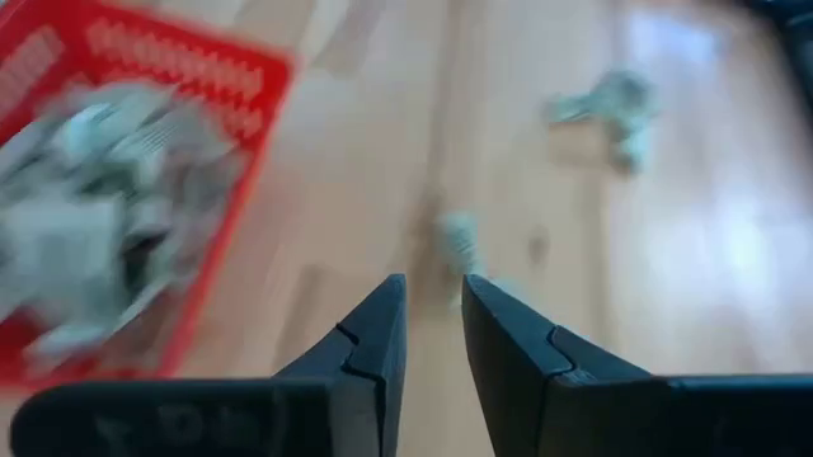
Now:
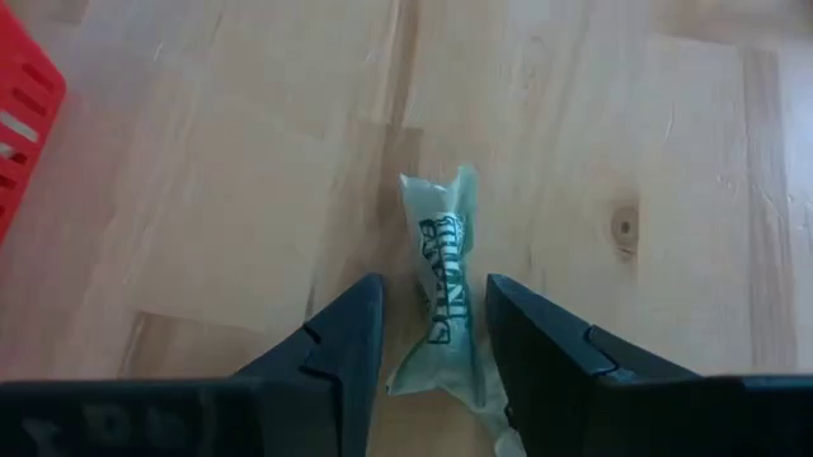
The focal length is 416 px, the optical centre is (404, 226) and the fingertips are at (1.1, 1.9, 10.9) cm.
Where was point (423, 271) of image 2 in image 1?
[453, 254]
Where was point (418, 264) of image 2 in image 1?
[450, 251]
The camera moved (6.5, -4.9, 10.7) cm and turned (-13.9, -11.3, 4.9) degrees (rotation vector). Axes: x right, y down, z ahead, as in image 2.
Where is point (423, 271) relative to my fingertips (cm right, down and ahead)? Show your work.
Same point in image 1: (453, 254)
Lens distortion: small
With the camera's turn undone = (453, 254) rotated by (13.9, 11.3, -4.9) degrees = (539, 143)
Parallax in y = 143 - 271 = -128 px
Pixels from centre = 143 - 226 = -83 px
Depth = (focal length · move down - pixels from centre · move ahead) / parallax = (416 · (-4.9) - (-83) · 10.7) / (-128) = (-2038.4 - (-888.1)) / (-128) = -1150.3 / (-128) = 9.0 cm
Right of the camera = (x - centre x) · depth / focal length = (423 - 404) · 9.0 / 416 = 0.4 cm
Down from the camera = (y - centre y) · depth / focal length = (271 - 226) · 9.0 / 416 = 1.0 cm
From the fingertips = (right, down, depth) - fingertips = (0.4, 1.0, 9.0) - (1.1, 1.9, 10.9) = (-0.7, -0.9, -1.9) cm
Would closing now pinch that exact spot? maybe
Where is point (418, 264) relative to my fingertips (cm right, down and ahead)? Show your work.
Same point in image 1: (450, 251)
Lens distortion: small
With the camera's turn undone = (450, 251) rotated by (13.9, 11.3, -4.9) degrees = (535, 140)
Parallax in y = 140 - 264 = -124 px
Pixels from centre = 140 - 226 = -86 px
Depth = (focal length · move down - pixels from centre · move ahead) / parallax = (416 · (-4.9) - (-86) · 10.7) / (-124) = (-2038.4 - (-920.2)) / (-124) = -1118.2 / (-124) = 9.0 cm
Right of the camera = (x - centre x) · depth / focal length = (418 - 404) · 9.0 / 416 = 0.3 cm
Down from the camera = (y - centre y) · depth / focal length = (264 - 226) · 9.0 / 416 = 0.8 cm
From the fingertips = (right, down, depth) - fingertips = (0.3, 0.8, 9.0) - (1.1, 1.9, 10.9) = (-0.8, -1.1, -1.9) cm
Would closing now pinch that exact spot? maybe
